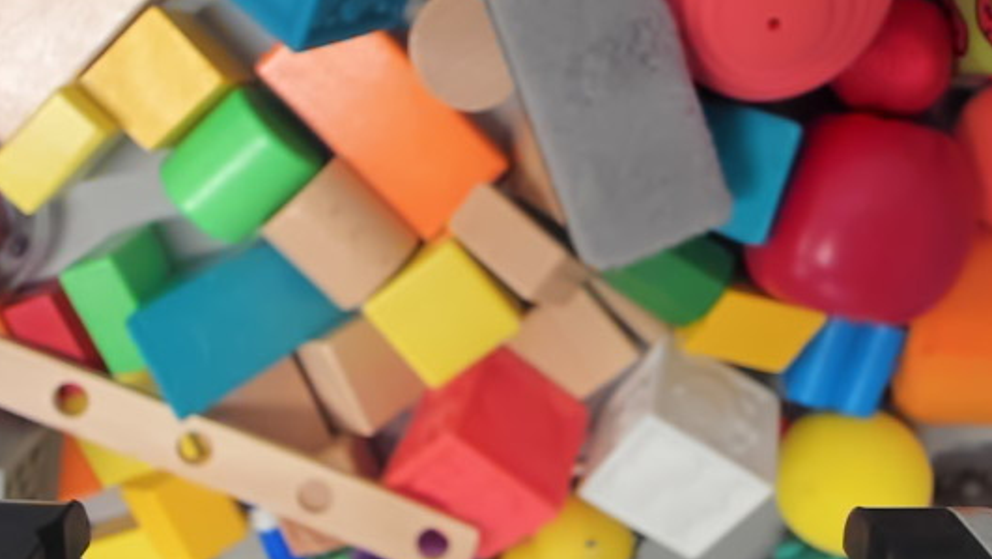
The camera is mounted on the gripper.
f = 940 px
Which direction should the white cube seen at [684, 445] be nudged, right or left, to bring it sideways toward the yellow cube seen at [443, 311] in the picture?
A) right B) left
Answer:
B
If a robot asked for the item further right, in the camera's view, chose wrongly, which did it take, the white cube seen at [684, 445] or the yellow cube seen at [443, 311]?
A) the white cube B) the yellow cube
Answer:
B
